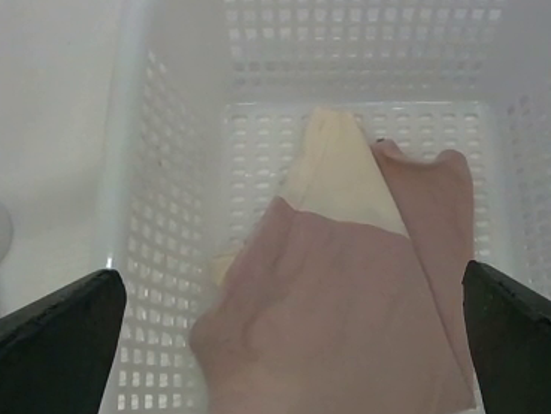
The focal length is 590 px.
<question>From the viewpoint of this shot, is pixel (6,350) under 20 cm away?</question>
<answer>yes</answer>
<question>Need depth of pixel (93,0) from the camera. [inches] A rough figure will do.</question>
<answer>around 17 in</answer>
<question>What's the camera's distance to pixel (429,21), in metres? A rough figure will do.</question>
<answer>around 0.34 m</answer>
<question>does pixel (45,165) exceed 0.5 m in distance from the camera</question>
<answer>no</answer>
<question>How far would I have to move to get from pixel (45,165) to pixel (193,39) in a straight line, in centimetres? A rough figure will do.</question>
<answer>around 14 cm</answer>
